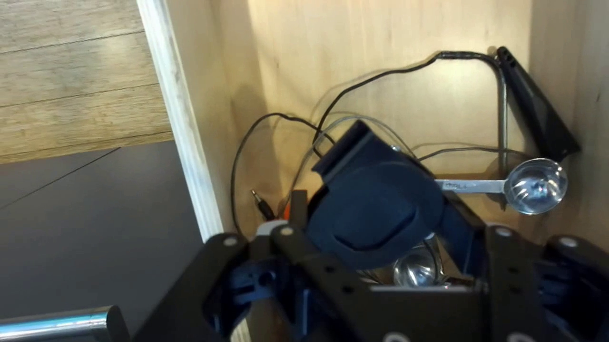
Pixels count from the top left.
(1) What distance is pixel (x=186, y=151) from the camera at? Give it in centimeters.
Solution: roughly 16.8 centimetres
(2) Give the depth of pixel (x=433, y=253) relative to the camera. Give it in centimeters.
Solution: roughly 27.3 centimetres
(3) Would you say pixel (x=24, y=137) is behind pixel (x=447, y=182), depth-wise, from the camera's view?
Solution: yes
